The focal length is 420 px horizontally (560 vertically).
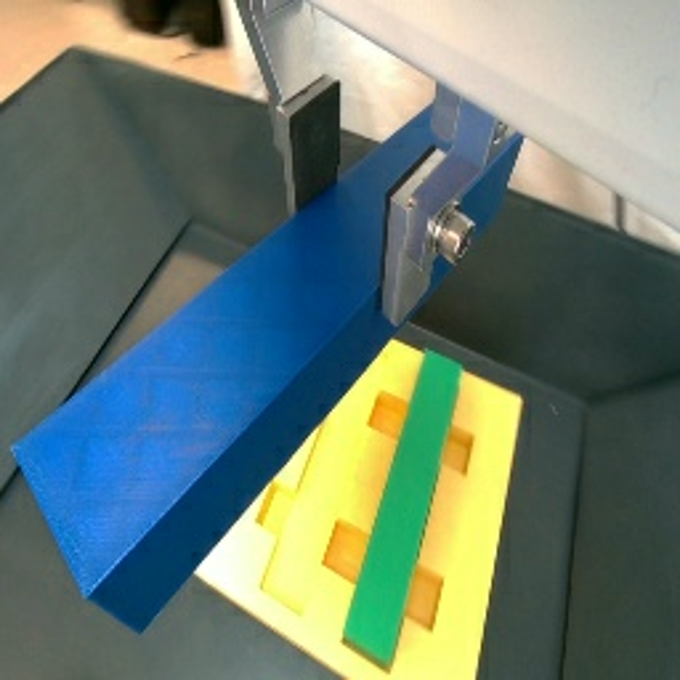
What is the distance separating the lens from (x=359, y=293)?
0.142 meters

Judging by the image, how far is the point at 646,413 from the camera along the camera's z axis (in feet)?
1.288

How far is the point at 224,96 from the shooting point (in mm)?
453

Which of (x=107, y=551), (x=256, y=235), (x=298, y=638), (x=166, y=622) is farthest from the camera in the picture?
(x=256, y=235)

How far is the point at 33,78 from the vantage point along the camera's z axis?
18.73 inches

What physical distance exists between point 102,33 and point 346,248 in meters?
0.853

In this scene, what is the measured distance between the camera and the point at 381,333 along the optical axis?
161mm

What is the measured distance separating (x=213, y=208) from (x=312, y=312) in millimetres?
459

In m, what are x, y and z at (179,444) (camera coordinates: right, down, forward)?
(-0.042, 0.022, 0.113)

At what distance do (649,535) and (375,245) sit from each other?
34.6cm

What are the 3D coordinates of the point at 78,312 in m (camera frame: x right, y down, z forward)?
(-0.297, -0.024, 0.480)

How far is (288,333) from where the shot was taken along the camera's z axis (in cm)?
13.4

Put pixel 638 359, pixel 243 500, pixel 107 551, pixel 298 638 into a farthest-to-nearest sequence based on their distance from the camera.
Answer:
pixel 638 359 > pixel 298 638 > pixel 243 500 > pixel 107 551

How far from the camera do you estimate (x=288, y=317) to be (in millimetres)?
137

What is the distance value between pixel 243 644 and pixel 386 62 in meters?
0.510

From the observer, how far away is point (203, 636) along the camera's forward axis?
0.366 m

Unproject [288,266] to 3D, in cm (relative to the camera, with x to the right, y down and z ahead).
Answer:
(-1.6, -1.9, 14.8)

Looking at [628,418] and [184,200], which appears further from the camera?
[184,200]

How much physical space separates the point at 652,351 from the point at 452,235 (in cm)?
38.1

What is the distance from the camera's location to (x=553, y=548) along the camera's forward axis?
39.0cm

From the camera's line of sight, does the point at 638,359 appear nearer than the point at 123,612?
No

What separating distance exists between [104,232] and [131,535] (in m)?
0.487

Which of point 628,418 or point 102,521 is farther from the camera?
point 628,418
